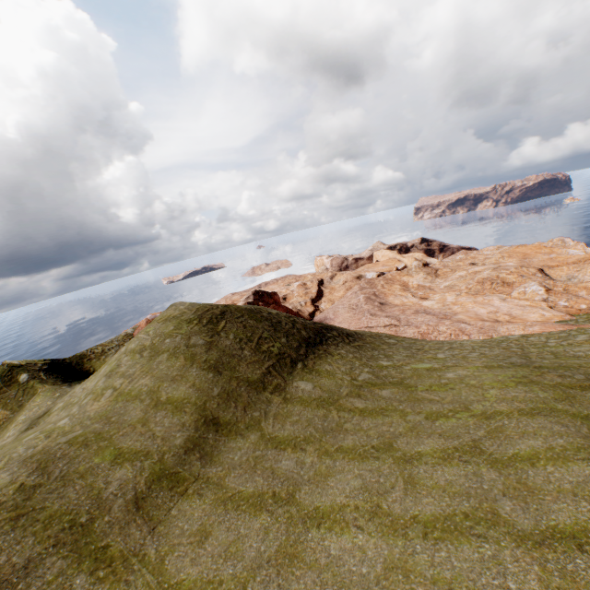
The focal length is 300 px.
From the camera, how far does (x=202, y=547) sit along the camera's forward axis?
9016 millimetres

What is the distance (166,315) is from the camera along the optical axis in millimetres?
22562

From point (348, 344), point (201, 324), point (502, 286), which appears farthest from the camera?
point (502, 286)

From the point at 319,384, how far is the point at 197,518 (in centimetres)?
888

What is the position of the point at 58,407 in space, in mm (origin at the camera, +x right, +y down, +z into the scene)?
(-16394, 7830, 20453)

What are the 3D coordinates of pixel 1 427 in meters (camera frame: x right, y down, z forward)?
(-25.15, 11.33, 25.27)

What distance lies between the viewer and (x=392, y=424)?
13094mm

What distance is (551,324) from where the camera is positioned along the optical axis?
2608 cm

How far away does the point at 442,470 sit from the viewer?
9695mm

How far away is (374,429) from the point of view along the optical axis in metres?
13.1

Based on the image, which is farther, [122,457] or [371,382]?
[371,382]

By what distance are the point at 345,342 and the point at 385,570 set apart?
17443mm

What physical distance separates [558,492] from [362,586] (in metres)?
5.57

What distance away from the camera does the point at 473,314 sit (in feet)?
107

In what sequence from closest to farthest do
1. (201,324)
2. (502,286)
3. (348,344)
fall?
(201,324), (348,344), (502,286)

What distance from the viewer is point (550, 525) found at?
6812mm

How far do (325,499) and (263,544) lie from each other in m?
2.32

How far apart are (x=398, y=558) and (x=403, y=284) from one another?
49619 mm

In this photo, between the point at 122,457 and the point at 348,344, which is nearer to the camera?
the point at 122,457

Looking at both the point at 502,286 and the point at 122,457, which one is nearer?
the point at 122,457

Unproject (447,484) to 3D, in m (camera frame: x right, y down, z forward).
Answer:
(4.67, 5.80, 9.03)

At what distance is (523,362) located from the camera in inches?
692

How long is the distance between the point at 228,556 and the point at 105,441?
8312mm
